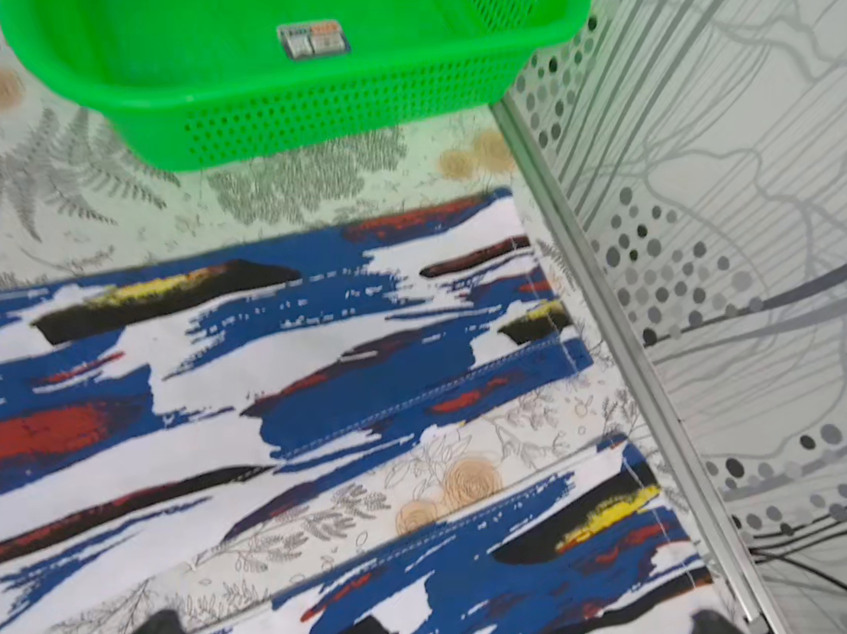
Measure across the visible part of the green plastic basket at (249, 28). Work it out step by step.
Physical span ≈ 34.6 cm
Opposite edges: (3, 28), (579, 28)
Span in pixels = 579 - 3 = 576 px
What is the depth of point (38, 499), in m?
0.272
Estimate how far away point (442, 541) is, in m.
0.308
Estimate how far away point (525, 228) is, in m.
0.416
